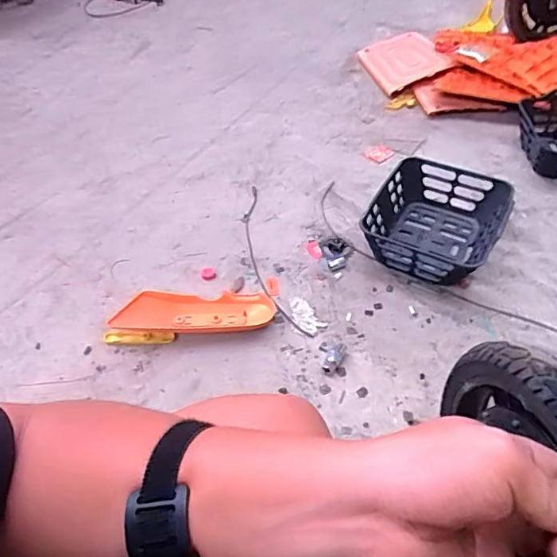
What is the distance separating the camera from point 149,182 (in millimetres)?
1418

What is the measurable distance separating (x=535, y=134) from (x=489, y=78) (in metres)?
0.388

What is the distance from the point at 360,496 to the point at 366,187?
1278 millimetres

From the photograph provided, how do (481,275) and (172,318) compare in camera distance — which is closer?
(172,318)

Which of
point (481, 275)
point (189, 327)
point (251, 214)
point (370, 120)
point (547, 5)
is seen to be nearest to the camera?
point (189, 327)

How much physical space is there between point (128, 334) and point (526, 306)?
0.882 m

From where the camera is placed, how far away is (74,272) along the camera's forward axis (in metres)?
1.185

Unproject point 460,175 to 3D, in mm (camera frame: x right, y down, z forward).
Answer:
(473, -268, 1321)

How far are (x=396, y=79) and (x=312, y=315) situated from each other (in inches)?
44.20

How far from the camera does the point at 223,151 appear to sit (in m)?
1.513

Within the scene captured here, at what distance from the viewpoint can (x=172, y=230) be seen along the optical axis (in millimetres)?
1291

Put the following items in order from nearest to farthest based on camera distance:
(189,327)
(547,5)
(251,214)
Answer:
(189,327), (251,214), (547,5)

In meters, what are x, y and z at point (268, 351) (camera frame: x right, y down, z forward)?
(-0.021, 0.154, 1.055)

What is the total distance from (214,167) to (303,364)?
70.4 cm

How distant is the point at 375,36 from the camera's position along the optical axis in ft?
7.408

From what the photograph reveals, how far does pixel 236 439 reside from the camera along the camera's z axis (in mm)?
285

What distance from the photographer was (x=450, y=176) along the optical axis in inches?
52.09

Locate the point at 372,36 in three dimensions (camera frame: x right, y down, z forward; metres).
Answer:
(0.421, -1.090, 2.247)

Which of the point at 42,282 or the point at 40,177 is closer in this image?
the point at 42,282

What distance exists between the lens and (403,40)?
2.049 m

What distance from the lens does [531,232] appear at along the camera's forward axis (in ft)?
4.352

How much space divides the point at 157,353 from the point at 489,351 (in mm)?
664

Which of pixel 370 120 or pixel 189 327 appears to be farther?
pixel 370 120
